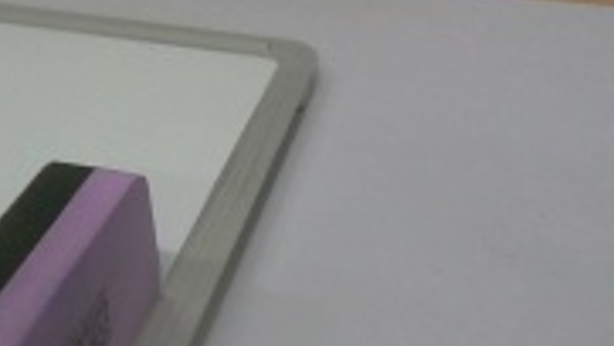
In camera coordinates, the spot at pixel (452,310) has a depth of 0.245 meters.
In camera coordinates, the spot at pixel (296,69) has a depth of 0.338 meters.
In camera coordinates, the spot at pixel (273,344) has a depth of 0.228 meters.
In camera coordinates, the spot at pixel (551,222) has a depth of 0.280 meters.
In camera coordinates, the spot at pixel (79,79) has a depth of 0.328 meters.
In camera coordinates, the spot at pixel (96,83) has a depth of 0.327 meters.
